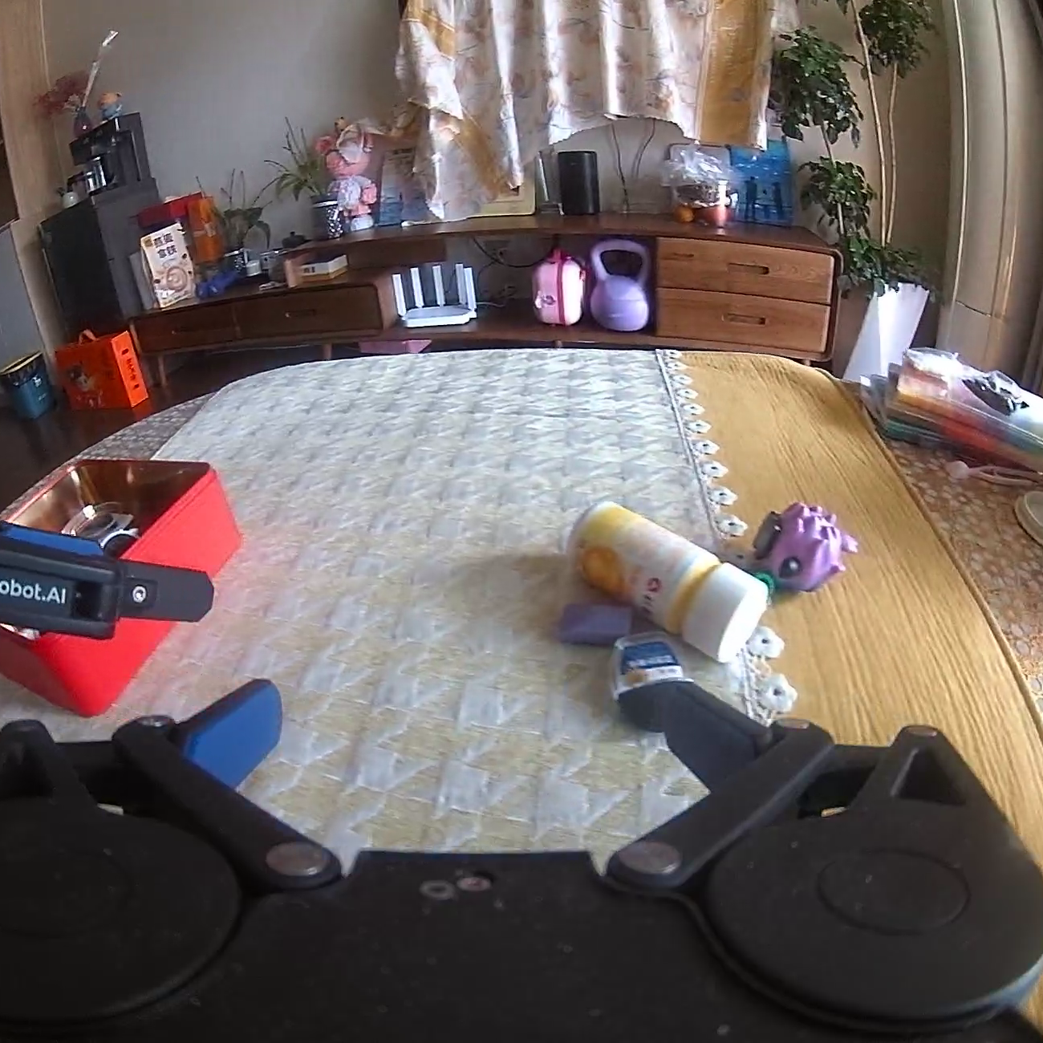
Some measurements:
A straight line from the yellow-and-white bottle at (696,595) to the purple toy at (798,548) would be 7.9 centimeters long.
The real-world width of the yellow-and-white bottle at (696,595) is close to 4.3 centimeters.
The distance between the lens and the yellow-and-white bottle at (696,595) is 27.2 centimeters.
